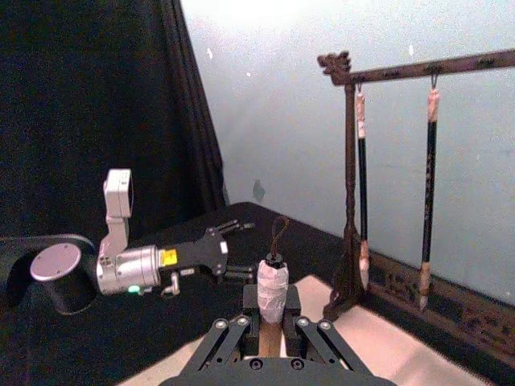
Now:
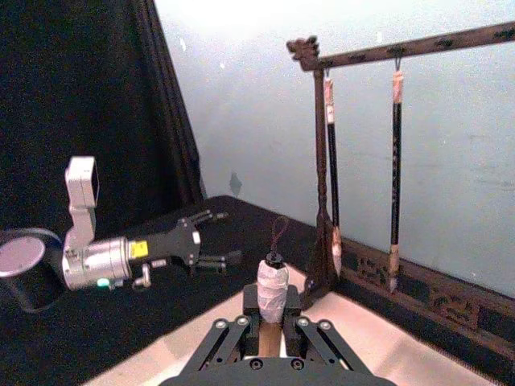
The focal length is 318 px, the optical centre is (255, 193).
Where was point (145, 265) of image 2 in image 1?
[174, 274]
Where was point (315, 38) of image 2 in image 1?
[347, 53]
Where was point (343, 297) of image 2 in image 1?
[369, 311]
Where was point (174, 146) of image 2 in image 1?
[199, 152]
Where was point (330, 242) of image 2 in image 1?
[357, 256]
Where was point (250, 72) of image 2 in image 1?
[277, 81]
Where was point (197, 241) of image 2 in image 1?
[225, 251]
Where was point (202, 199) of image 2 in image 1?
[224, 204]
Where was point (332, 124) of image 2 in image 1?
[363, 139]
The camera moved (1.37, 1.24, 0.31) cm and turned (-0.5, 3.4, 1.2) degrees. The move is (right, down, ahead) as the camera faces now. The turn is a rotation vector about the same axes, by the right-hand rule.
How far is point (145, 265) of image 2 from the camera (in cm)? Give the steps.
Match in image 1: (174, 274)
Lens distortion: small
With the camera's turn undone = (174, 274) rotated by (0.5, -3.4, -1.2) degrees = (156, 274)
Disparity in x = 156 - 145 = 11 px
Pixels from centre = 156 - 255 = -99 px
Depth = (focal length × move right - pixels from centre × move ahead) / disparity = (318 × 1.37 - (-99) × 0.31) / 11 = (435.66 - (-30.69)) / 11 = 466.35 / 11 = 42.4 cm
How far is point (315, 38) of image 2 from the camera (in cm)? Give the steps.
Match in image 1: (347, 53)
Lens distortion: small
With the camera's turn undone = (347, 53) rotated by (0.5, -3.4, -1.2) degrees = (324, 50)
Disparity in y = 50 - 38 = 12 px
Pixels from centre = 50 - 193 = -143 px
Depth = (focal length × move down - pixels from centre × move ahead) / disparity = (318 × 1.24 - (-143) × 0.31) / 12 = (394.32 - (-44.33)) / 12 = 438.65 / 12 = 36.6 cm
